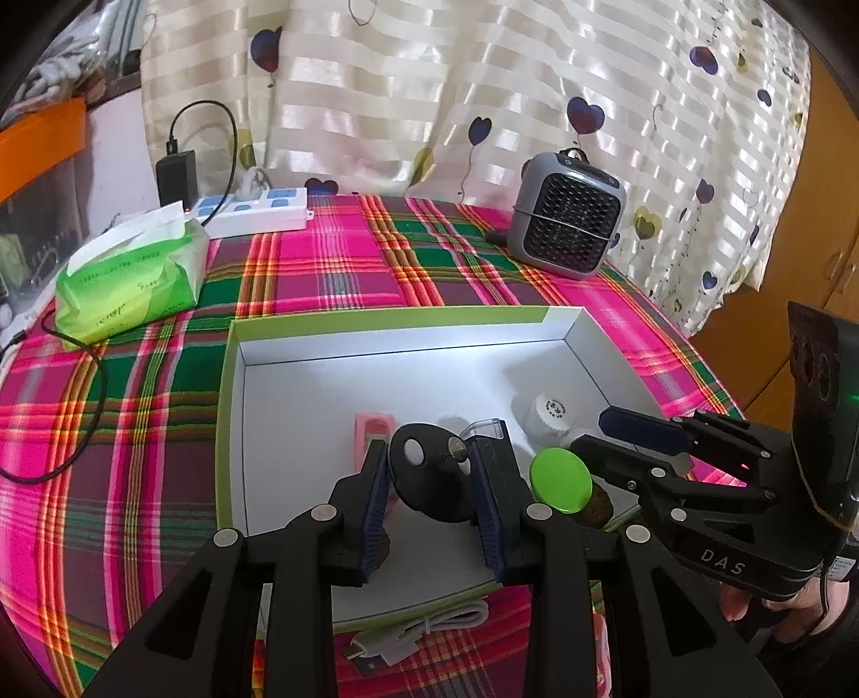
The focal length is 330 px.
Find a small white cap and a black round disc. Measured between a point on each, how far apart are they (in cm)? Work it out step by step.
Small white cap: pixel (547, 420), depth ≈ 17.2 cm
Black round disc: pixel (434, 488), depth ≈ 11.1 cm
Gap across the image ≈ 6.5 cm
Depth gap = 17.2 - 11.1 = 6.1 cm
Total distance = sqrt(gap across the image^2 + depth gap^2) = sqrt(6.5^2 + 6.1^2) = 8.9 cm
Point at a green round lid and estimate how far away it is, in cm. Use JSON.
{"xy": [562, 483], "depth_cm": 13.2}
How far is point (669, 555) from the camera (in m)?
0.05
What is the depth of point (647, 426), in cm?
15.6
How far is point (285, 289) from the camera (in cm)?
23.5
